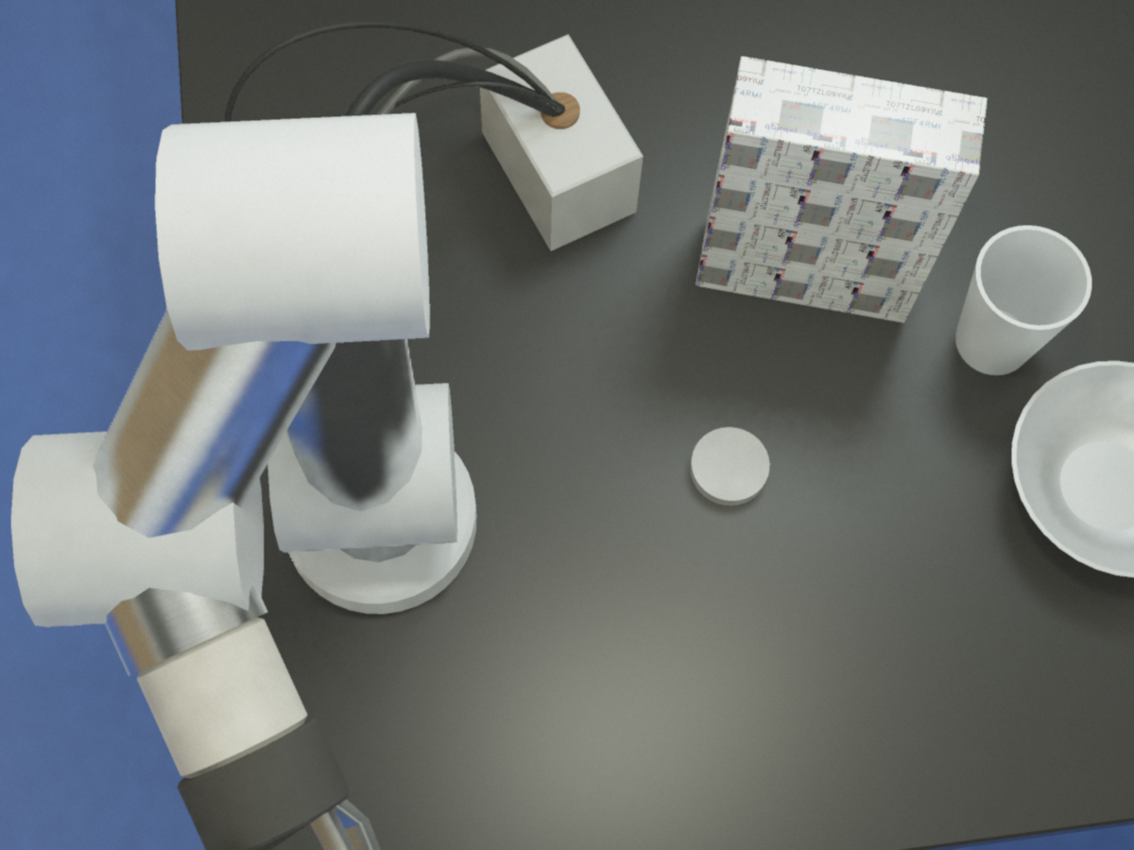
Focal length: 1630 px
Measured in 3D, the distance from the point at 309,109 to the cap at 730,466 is 44.0 cm.
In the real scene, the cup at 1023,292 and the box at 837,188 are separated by 21.4 cm, point to point.
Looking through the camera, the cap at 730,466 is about 117.3 cm away.
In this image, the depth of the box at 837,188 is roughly 107.0 cm.
